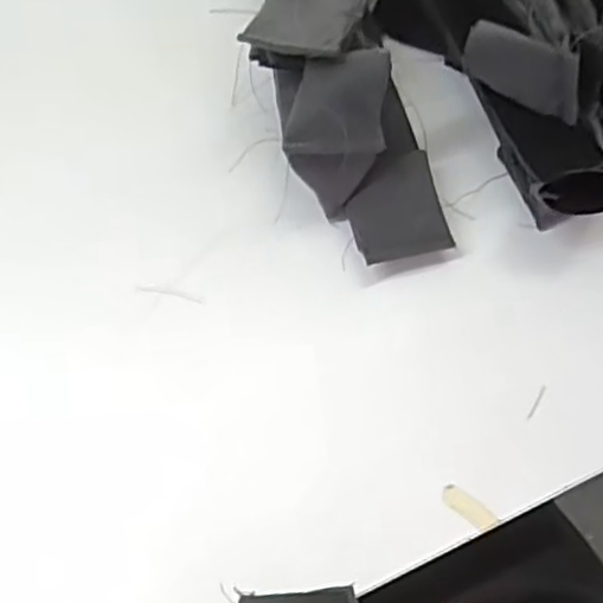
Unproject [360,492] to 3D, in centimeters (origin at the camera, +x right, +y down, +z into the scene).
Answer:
(2.8, 8.9, 36.0)

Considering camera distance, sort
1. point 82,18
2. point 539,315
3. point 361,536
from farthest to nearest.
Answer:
1. point 82,18
2. point 539,315
3. point 361,536

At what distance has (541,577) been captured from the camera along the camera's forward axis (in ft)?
1.360

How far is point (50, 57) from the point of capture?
0.447 metres

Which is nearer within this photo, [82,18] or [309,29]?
[309,29]

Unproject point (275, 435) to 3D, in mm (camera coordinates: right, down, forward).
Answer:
(-12, 63, 369)

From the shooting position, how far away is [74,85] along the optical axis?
44.2 cm

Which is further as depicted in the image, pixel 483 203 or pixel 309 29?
pixel 483 203

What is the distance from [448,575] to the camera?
0.403m

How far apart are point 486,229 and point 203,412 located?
171mm

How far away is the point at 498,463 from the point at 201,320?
156 mm

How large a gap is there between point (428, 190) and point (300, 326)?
0.094 meters

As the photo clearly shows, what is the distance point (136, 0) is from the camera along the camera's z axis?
1.500 feet

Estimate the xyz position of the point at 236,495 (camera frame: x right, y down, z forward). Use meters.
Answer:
(-0.030, 0.090, 0.360)

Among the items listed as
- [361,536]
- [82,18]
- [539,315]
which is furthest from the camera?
[82,18]

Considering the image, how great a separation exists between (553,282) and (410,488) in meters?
0.128

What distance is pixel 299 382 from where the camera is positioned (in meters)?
0.374

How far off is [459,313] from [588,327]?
64mm

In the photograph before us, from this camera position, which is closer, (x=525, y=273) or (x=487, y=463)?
(x=487, y=463)

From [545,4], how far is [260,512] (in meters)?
0.262

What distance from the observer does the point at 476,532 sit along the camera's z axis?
13.73 inches

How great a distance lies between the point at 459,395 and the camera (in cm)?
37.3

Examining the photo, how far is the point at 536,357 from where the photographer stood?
1.254 ft
